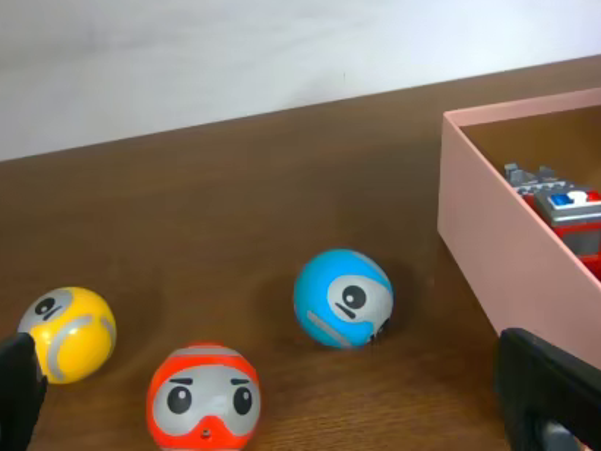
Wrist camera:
- If I flick the yellow ball @ <67, 319> sideways toward whichever left-or-right border of the image is farthest, does it go right or left?
[1] left
[2] right
- 2
- Does moving the blue ball @ <344, 292> a short way to the left in the image take it farther from the yellow ball @ <67, 319>?
[1] yes
[2] no
- 2
